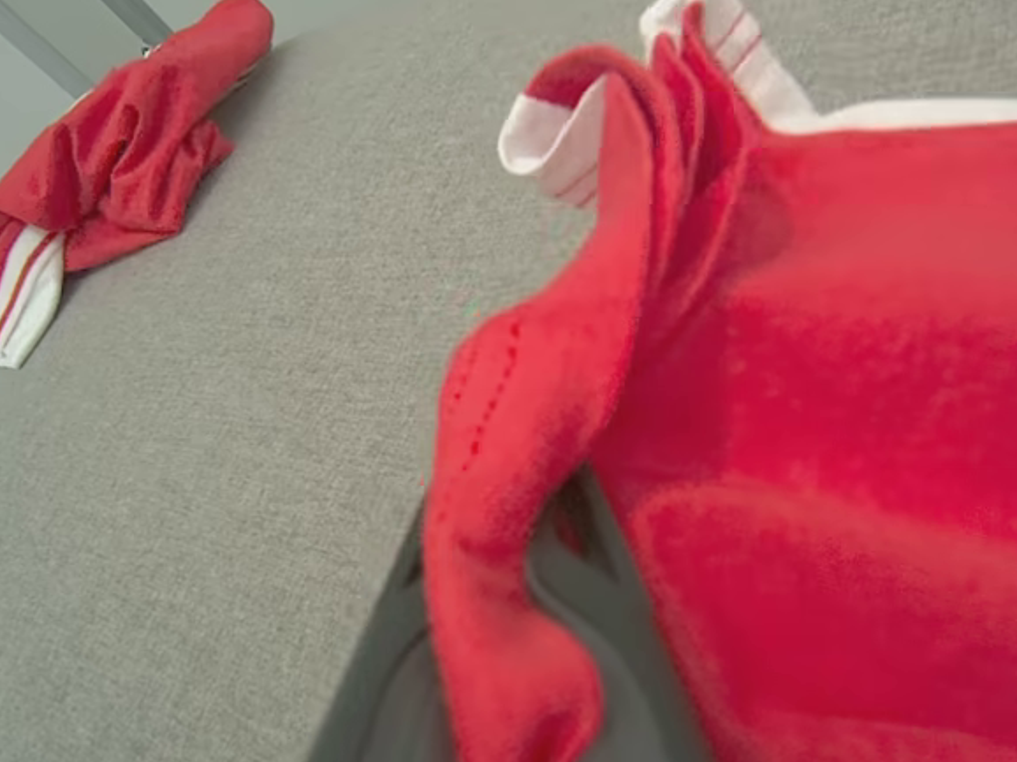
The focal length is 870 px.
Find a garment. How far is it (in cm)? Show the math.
Pixel: (94, 196)
Endpoints: (61, 118), (166, 236)
Span in the image = sqrt((166 - 61)^2 + (236 - 118)^2) = 158 px
Real span: about 7.1 cm
Depth = focal length * real span / span in the image = 870 * 7.1 / 158 = 39.1 cm
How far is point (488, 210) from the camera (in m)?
0.260
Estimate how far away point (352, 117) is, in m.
0.349
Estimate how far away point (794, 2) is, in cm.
24.0
